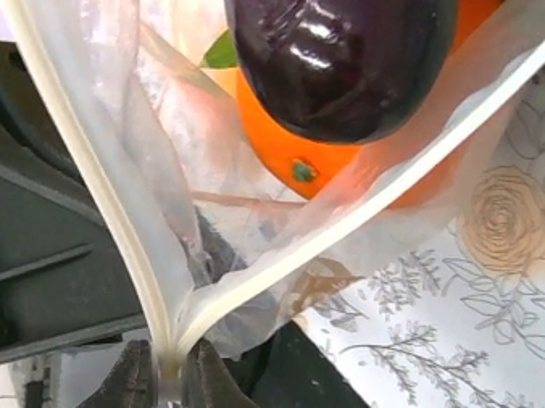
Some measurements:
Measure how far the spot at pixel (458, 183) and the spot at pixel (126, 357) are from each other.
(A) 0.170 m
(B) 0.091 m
A
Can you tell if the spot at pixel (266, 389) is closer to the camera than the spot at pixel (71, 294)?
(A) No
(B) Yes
A
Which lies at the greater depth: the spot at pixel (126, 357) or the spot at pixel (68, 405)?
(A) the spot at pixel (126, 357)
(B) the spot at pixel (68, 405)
B
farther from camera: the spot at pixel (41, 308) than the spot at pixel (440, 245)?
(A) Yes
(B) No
B
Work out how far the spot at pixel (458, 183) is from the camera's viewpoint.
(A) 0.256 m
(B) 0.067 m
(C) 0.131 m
A
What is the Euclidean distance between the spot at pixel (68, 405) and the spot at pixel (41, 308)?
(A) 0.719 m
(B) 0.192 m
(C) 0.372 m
A
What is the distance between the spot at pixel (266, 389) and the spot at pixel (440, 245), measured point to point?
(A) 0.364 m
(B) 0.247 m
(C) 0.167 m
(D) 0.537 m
C
